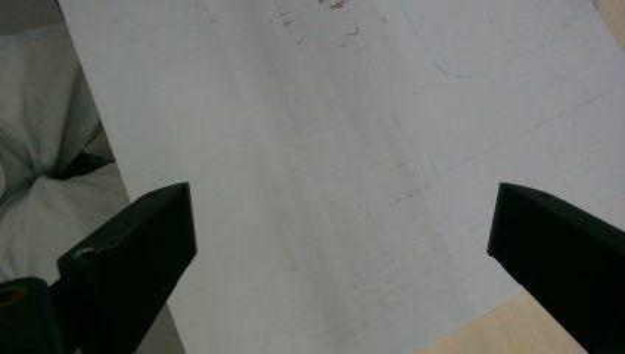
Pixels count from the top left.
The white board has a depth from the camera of 27.9 centimeters.
